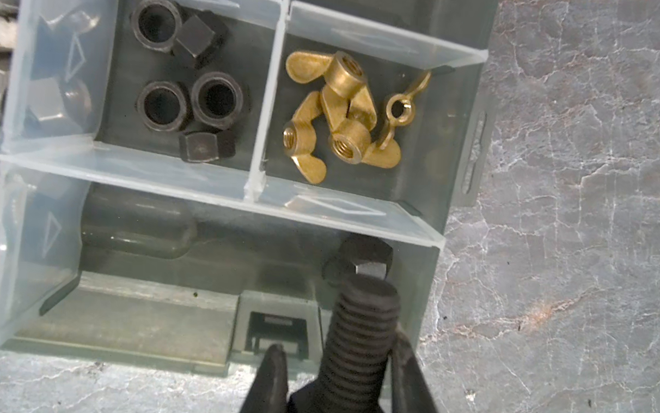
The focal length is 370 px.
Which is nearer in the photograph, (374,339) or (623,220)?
(374,339)

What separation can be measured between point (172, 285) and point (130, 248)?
0.084 feet

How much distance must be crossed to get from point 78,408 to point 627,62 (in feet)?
1.088

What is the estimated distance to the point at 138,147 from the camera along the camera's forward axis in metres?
0.167

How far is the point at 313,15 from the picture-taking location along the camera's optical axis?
0.118 meters

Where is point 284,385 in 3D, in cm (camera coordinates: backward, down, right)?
(-7.9, 3.3, -0.9)

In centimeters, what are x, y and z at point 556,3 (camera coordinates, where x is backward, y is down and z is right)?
(-18.2, -9.9, 11.8)

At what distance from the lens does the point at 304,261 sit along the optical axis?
19.2 centimetres

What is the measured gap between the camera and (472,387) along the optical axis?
22.3 cm

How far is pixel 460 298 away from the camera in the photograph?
0.210 m

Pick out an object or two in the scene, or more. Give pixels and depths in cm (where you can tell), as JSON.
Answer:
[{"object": "silver nuts", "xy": [53, 100], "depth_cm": 12.4}, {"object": "organizer case", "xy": [140, 318]}, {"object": "translucent divider", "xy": [67, 58], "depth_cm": 12.6}, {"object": "black screw", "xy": [357, 352], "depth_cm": 8.0}]

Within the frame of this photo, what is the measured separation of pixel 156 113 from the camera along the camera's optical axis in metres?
0.159

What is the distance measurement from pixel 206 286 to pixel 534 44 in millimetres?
204

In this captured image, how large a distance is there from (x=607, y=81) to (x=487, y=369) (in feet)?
0.537

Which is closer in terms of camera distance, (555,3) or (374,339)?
(374,339)

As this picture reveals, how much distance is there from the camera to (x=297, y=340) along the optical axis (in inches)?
6.69

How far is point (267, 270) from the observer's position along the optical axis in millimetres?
191

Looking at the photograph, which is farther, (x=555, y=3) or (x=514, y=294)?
(x=514, y=294)
